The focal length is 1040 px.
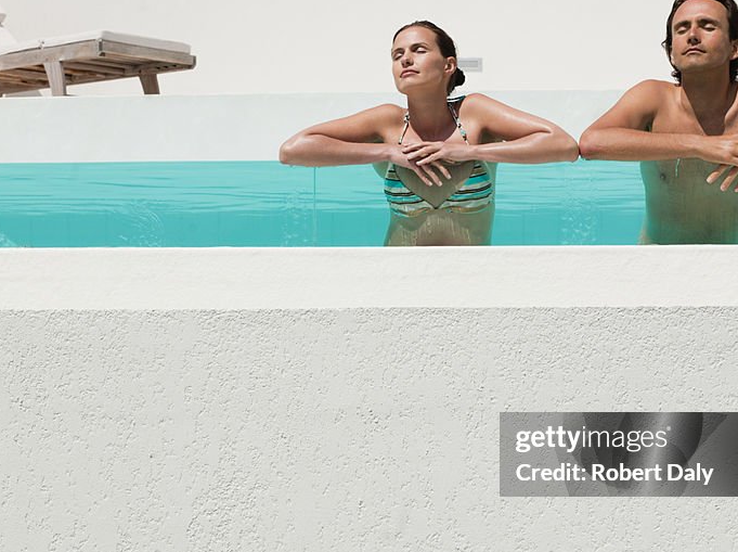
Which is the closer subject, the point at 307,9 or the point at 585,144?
the point at 585,144

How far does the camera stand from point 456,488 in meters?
1.90

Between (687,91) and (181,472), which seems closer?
(181,472)

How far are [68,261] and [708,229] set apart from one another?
1.27m

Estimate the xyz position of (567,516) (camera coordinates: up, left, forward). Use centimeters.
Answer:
(-45, -37, 190)

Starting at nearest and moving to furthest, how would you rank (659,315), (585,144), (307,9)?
(659,315)
(585,144)
(307,9)

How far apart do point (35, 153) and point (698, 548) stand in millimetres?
4308

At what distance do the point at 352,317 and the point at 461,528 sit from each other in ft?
1.44

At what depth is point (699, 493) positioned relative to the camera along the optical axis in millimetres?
1888

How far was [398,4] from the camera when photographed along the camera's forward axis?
8.34 m

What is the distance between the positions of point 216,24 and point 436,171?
263 inches

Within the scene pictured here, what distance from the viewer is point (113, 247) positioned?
6.84 feet

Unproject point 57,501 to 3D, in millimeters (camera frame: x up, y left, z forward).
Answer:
(-423, 584, 1948)

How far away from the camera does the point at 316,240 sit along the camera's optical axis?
2.23 metres

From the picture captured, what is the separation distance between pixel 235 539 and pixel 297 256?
0.54 metres

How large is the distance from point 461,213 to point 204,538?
0.85 metres

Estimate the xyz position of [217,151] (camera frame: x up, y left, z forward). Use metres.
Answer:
(0.64, 0.78, 5.42)

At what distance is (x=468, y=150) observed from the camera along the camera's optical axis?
227cm

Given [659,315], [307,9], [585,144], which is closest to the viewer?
[659,315]

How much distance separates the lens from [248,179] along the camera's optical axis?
95.6 inches

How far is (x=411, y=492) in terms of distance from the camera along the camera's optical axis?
1.91 metres

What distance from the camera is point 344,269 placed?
6.45 feet

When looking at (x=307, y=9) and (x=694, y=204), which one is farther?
(x=307, y=9)
